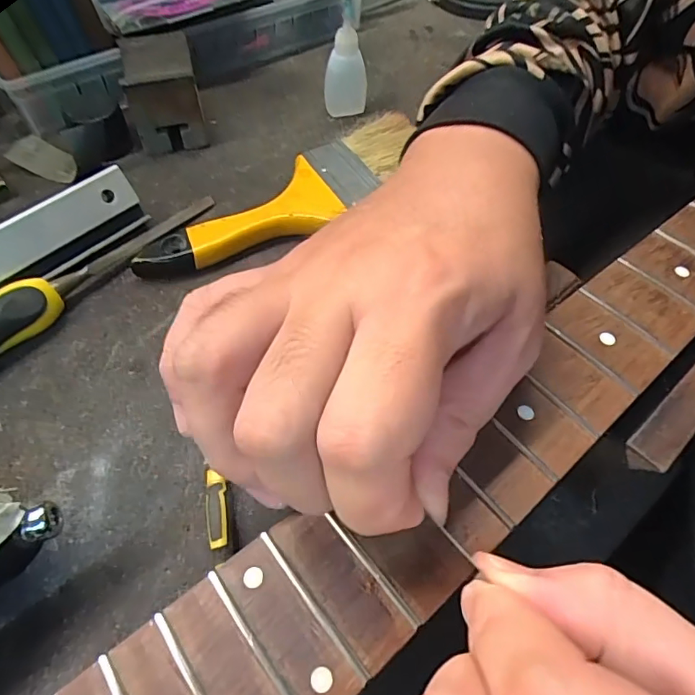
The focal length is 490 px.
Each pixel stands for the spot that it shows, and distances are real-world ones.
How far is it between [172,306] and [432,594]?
222 mm

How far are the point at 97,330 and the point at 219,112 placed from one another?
22.8cm

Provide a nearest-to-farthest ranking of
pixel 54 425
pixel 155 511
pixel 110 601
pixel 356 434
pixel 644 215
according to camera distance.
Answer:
pixel 356 434
pixel 110 601
pixel 155 511
pixel 54 425
pixel 644 215

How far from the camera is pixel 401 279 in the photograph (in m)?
0.13

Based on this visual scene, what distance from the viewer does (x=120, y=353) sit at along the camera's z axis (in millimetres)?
279

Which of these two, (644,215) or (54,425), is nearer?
(54,425)

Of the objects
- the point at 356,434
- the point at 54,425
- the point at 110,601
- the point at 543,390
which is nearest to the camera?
the point at 356,434

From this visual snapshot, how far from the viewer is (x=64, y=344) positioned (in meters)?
0.28

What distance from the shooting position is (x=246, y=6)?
0.42 m

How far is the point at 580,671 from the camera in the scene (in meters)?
0.09

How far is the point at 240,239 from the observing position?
31.6 cm

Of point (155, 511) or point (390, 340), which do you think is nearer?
point (390, 340)

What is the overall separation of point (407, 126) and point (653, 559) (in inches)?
12.60

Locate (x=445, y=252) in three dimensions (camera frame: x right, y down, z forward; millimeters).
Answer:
(28, -28, 142)

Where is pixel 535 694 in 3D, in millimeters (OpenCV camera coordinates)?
(35, 65, 92)

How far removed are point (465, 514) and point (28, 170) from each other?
389 mm

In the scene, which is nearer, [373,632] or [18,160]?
[373,632]

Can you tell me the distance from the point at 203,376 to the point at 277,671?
0.277 feet

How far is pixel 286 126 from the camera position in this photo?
1.349 feet

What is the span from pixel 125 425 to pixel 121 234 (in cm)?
13.2

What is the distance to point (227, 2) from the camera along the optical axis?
40.7cm

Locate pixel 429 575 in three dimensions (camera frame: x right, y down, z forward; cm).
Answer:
(2.5, 7.0, 15.1)

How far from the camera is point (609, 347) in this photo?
20.1 centimetres
